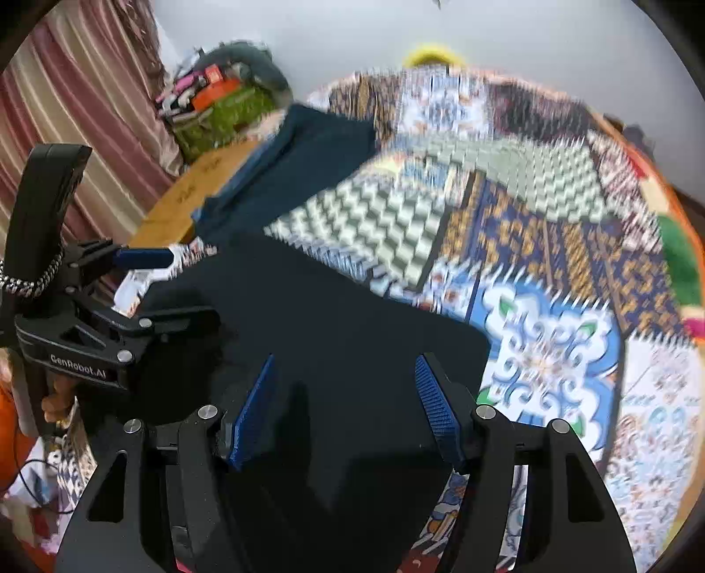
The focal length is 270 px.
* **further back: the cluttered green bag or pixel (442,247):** The cluttered green bag
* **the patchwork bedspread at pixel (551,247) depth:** 8 in
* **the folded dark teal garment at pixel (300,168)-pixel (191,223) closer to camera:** The folded dark teal garment at pixel (300,168)
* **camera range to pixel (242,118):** 48 in
